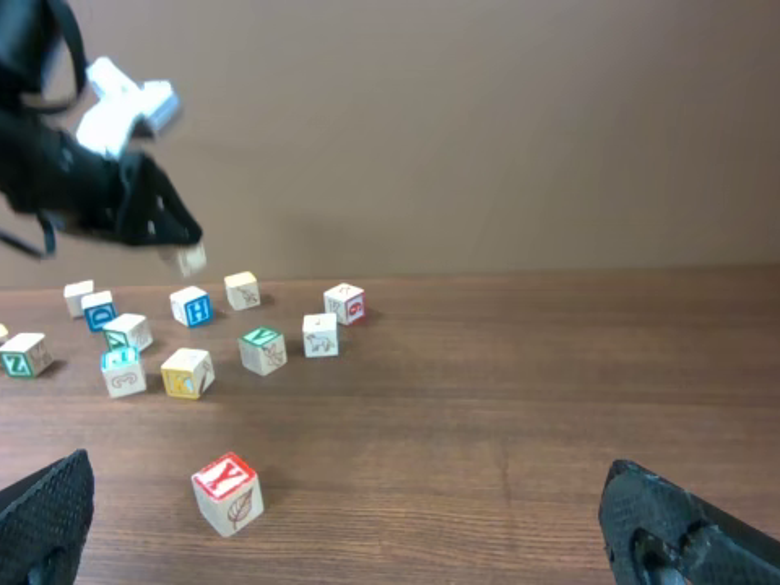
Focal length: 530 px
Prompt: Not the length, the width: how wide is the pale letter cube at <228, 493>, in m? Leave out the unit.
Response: 0.039

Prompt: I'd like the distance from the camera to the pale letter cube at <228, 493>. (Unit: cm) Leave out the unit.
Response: 30.5

